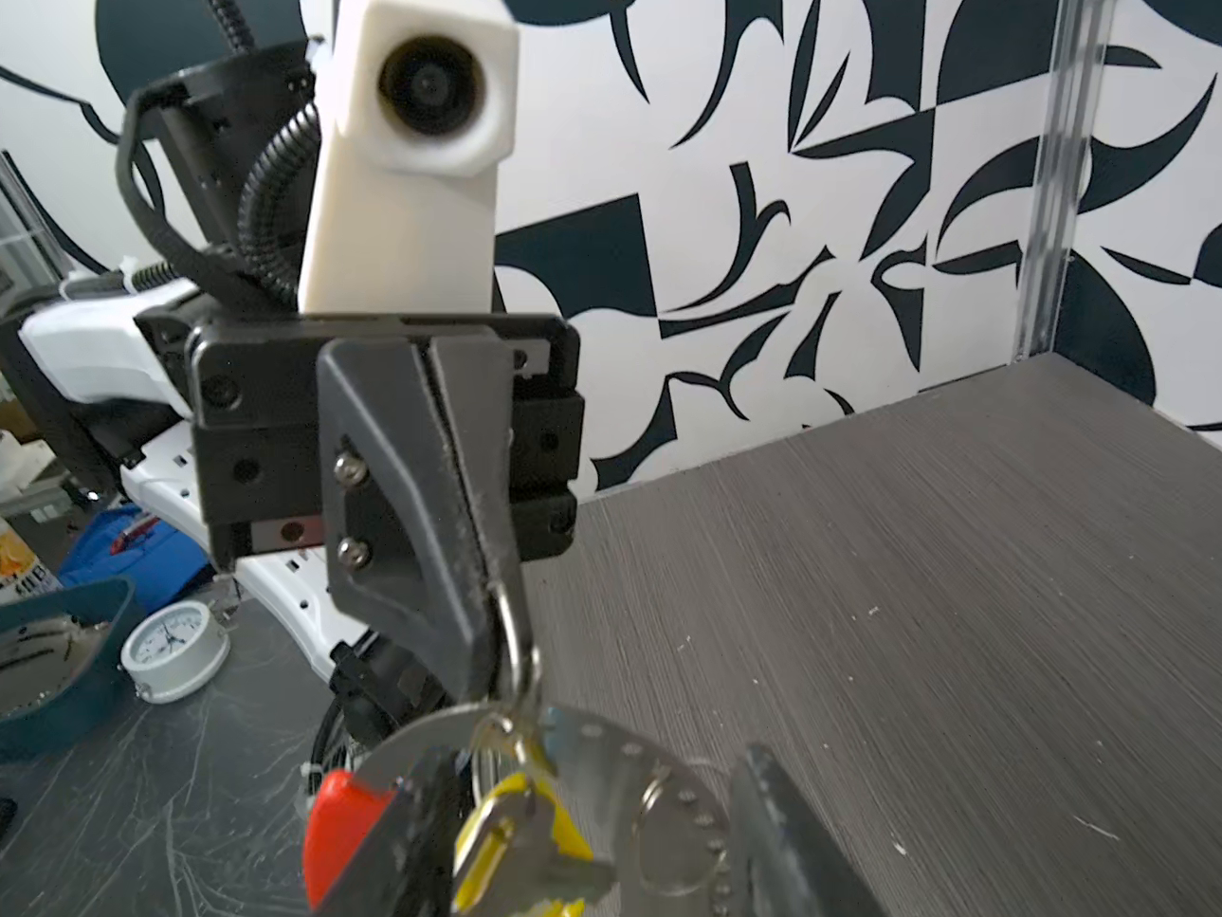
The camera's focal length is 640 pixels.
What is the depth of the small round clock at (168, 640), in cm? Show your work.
Actual size: about 9.2 cm
Edge pixels: (152, 614), (197, 688)
Apparent size = sqrt((197 - 152)^2 + (688 - 614)^2) = 87 px
Depth = focal length * actual size / apparent size = 640 * 9.2 / 87 = 67.7 cm
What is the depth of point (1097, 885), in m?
0.370
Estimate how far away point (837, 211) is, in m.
0.713
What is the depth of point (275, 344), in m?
0.146
